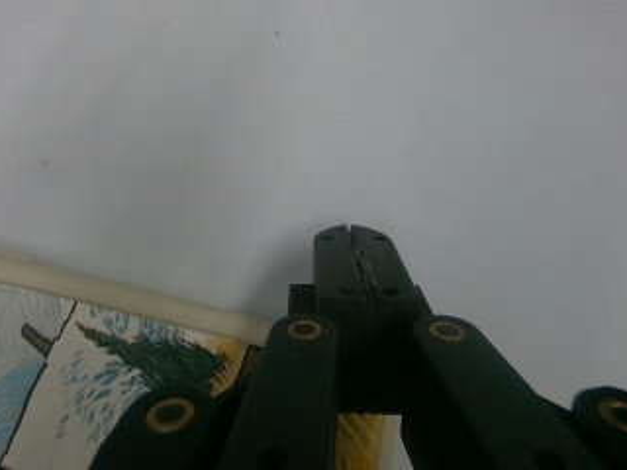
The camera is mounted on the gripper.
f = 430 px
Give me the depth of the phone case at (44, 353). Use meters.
0.103 m
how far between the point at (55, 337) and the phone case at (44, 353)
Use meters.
0.004 m
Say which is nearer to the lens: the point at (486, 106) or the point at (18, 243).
The point at (18, 243)
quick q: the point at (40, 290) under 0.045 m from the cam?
No
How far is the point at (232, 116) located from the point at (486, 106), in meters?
0.079 m
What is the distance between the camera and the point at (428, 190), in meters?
0.125 m
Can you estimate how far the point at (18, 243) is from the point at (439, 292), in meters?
0.112 m
